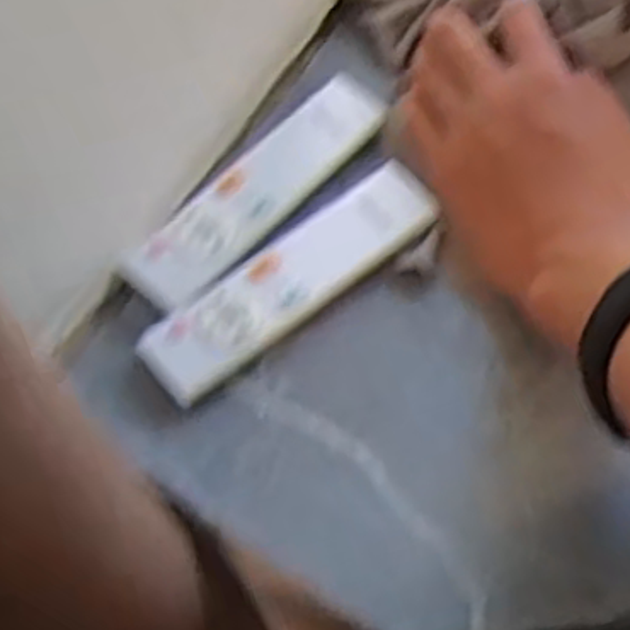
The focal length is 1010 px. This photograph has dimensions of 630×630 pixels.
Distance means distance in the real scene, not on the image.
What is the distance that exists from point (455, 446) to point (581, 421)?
0.052 m

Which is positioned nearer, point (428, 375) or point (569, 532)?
point (569, 532)

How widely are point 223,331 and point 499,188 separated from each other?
0.427 feet

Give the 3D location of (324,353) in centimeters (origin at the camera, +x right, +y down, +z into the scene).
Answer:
(0.4, 1.6, 42.7)

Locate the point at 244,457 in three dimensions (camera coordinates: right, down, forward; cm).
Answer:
(-2.8, 5.7, 41.2)

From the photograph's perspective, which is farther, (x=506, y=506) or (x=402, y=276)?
(x=402, y=276)

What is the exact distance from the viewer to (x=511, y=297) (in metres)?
0.432

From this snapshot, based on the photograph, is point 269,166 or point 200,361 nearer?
point 200,361

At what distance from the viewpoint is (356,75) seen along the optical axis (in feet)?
1.586

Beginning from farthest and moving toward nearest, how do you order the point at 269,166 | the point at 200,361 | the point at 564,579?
the point at 269,166 > the point at 200,361 > the point at 564,579

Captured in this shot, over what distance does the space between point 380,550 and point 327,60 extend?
23.6 cm

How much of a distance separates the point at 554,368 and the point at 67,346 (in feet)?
0.673

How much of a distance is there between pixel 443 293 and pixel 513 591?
0.127 metres

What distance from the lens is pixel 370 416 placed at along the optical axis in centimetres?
41.7

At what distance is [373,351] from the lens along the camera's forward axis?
42.7 centimetres

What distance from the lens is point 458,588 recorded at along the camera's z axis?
37.9 cm

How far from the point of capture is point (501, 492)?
1.307 feet

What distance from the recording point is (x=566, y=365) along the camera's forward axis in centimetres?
41.8

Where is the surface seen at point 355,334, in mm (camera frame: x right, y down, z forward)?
(17, 8, 429)

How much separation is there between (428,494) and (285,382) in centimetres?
7.5

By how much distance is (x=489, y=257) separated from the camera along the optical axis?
1.414ft

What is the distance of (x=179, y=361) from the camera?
411 millimetres

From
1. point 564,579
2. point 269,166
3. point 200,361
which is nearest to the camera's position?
point 564,579
